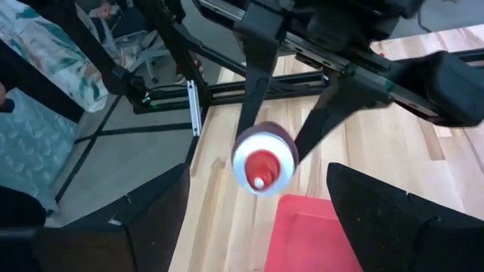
Q: Estimate how far from the lens the red tray at (310, 248) is. Answer in a sentence.
A: The z-distance from the camera to the red tray at (310, 248) is 43.0 centimeters.
Q: I need to point straight at the red tray at (310, 248). How much left/right, how much up/down? Answer in a sentence.
A: Getting the TCP in line with the red tray at (310, 248) takes 11.1 centimeters right and 28.2 centimeters down.
